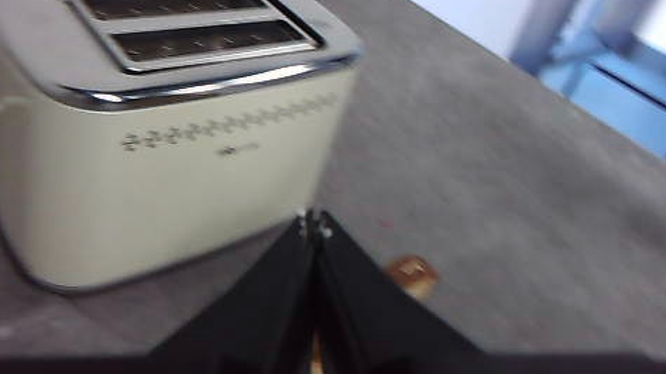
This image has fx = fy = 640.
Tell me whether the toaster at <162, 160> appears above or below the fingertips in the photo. above
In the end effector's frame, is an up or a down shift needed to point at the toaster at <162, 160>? down
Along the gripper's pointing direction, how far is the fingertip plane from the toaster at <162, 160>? 10.1 inches
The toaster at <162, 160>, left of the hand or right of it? left
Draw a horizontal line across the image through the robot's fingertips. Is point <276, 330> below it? yes
